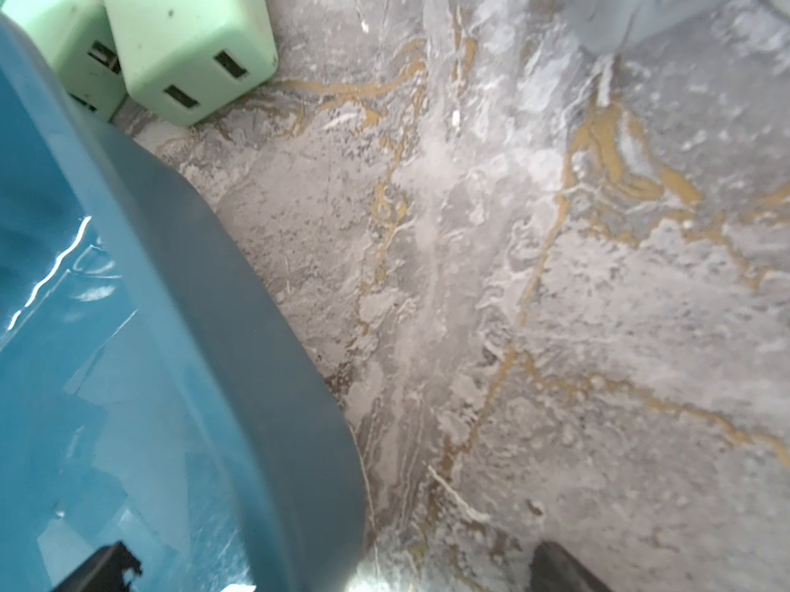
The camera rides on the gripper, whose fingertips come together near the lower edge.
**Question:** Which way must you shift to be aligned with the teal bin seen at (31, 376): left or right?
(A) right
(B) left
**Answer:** (B)

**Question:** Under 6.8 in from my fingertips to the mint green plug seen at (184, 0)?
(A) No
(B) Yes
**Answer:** (B)

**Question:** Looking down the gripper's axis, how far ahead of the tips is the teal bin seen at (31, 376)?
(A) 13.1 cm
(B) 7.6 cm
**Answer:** (B)

